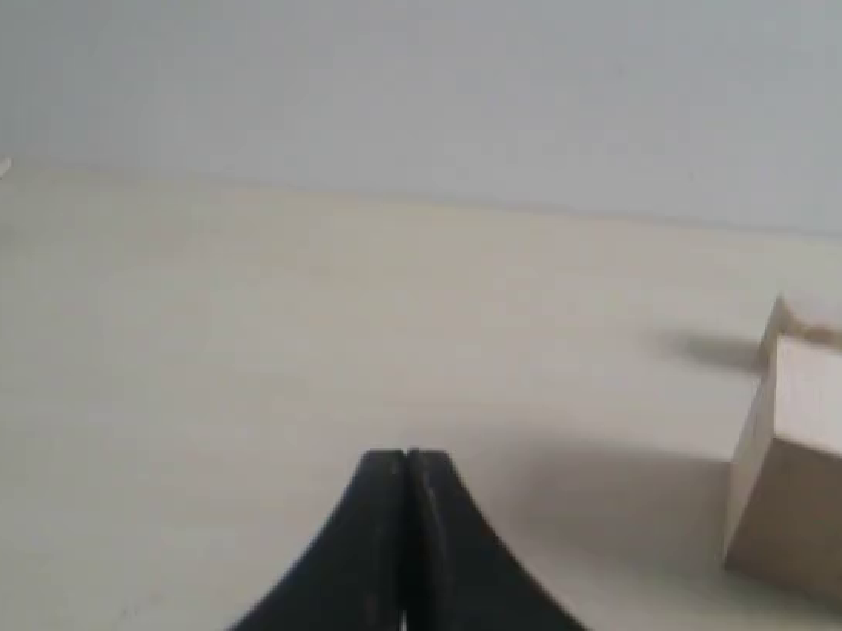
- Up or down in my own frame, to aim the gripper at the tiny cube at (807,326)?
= down
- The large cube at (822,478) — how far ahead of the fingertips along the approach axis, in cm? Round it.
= 17
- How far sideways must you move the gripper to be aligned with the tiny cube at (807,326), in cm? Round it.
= right 25
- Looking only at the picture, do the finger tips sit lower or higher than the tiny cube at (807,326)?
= lower
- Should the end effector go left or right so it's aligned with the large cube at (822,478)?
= right
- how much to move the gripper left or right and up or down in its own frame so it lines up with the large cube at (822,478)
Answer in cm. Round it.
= right 17, down 11
